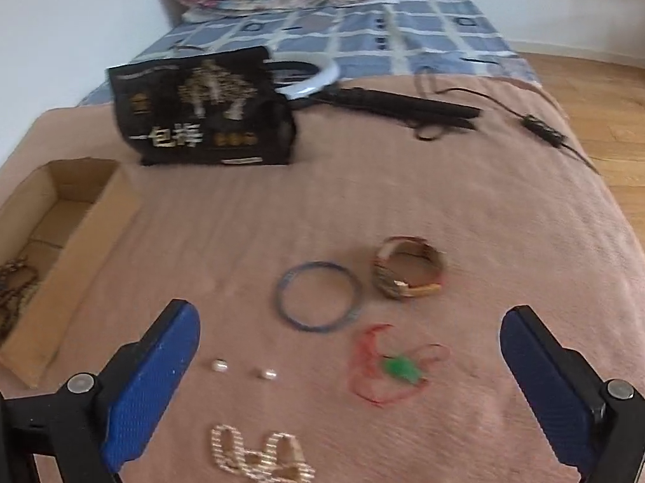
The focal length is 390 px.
(1) The brown-strapped watch is the target. Which way does the cardboard box at [65, 217] have to move in the image to reach it, right or left?
Solution: right
(2) Based on the photo, is the brown-strapped watch too wide to grip with fingers that open to 12 centimeters? (Y/N)
Solution: N
